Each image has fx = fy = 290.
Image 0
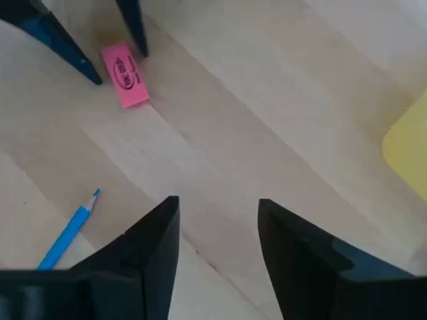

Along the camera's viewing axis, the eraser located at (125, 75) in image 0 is 19.5 centimetres out.
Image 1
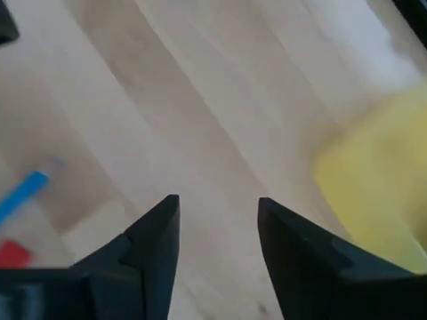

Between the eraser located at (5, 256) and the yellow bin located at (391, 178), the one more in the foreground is the eraser.
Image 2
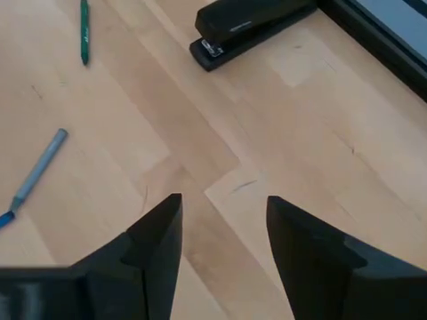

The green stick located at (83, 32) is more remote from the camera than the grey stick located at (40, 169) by 5.0 centimetres.
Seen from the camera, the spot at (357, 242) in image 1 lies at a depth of 24.4 centimetres.
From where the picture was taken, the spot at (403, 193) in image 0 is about 20.7 centimetres away.
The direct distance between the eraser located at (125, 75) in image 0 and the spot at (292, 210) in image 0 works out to 14.6 centimetres.
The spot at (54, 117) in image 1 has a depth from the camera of 19.3 centimetres.
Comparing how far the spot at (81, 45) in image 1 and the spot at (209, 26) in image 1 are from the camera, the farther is the spot at (209, 26) in image 1.
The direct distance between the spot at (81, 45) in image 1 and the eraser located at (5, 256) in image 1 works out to 15.4 centimetres.
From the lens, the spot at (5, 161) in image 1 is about 18.0 centimetres away.
